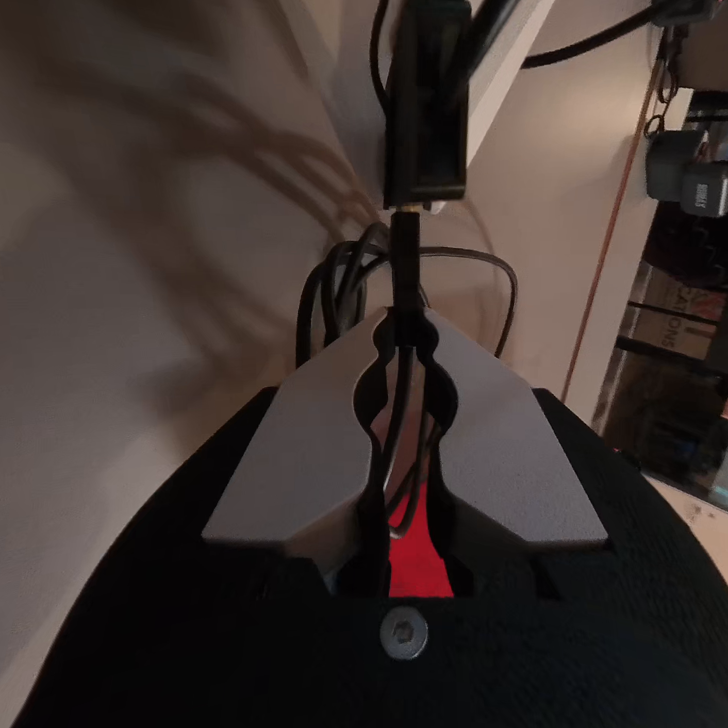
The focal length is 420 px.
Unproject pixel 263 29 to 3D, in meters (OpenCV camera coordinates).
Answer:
(-0.035, -0.122, 0.149)

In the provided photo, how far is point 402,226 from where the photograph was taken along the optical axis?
0.116 m

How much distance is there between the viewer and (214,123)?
0.151m

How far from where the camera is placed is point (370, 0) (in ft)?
0.263

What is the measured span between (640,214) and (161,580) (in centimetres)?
62.4

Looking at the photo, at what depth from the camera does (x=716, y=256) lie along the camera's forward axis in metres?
1.285

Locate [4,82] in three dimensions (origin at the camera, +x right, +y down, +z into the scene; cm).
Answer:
(-9.3, -7.5, 11.7)

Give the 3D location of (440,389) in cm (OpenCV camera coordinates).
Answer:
(2.0, 0.6, 10.0)

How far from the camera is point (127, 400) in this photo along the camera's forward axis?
6.56 inches

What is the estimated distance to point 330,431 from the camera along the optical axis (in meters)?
0.086

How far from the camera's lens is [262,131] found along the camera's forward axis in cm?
16.2

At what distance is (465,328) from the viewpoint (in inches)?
12.00

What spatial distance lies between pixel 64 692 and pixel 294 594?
0.027 meters

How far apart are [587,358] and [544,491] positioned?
537mm

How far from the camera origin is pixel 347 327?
0.209m
